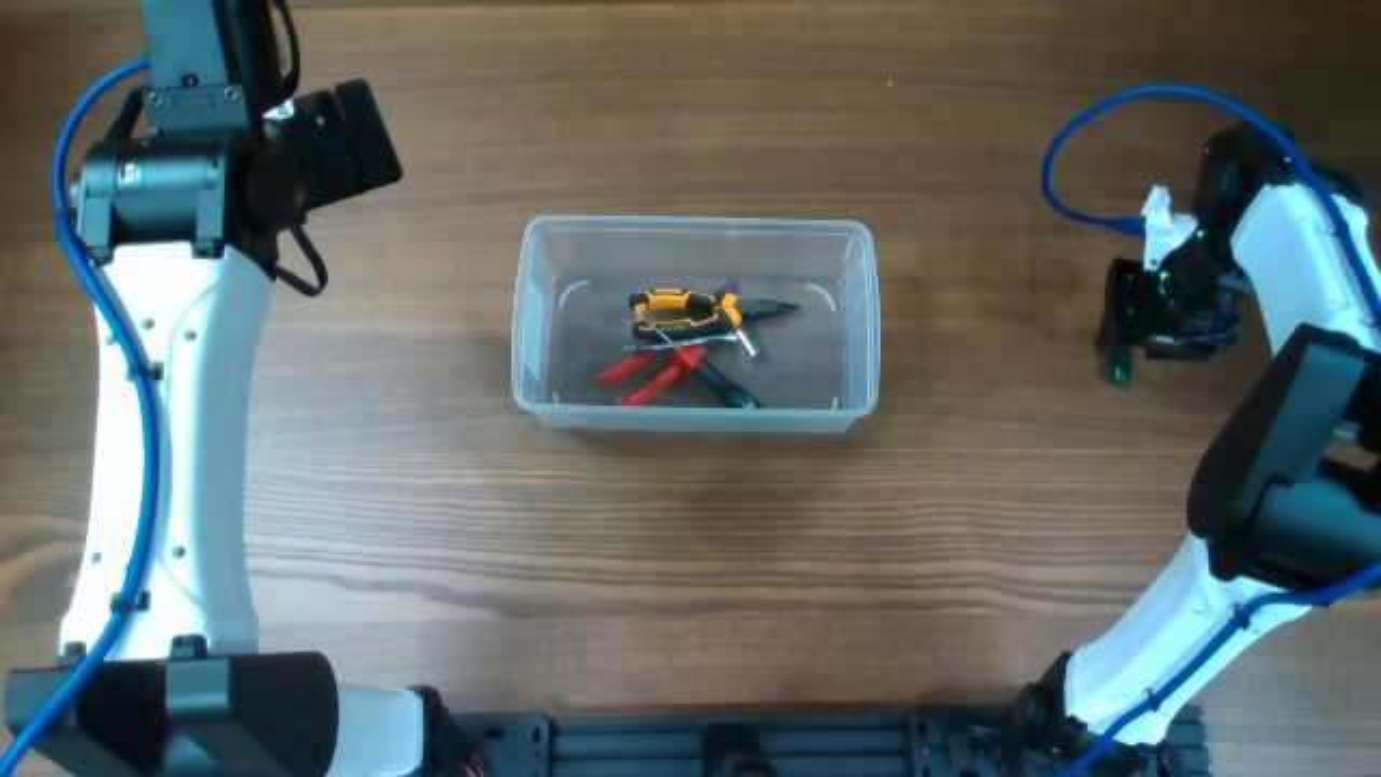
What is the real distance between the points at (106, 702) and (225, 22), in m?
0.324
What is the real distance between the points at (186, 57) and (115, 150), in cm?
6.3
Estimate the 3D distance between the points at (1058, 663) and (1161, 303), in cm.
29.9
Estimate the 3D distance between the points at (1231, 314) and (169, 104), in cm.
78.1
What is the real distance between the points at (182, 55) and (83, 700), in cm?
30.0
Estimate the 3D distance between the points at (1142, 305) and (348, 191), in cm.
62.4
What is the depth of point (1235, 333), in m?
0.809
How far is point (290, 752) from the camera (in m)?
0.429
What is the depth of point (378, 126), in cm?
63.9
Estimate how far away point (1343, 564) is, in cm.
50.4
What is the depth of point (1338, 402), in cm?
48.4
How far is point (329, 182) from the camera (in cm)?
62.4
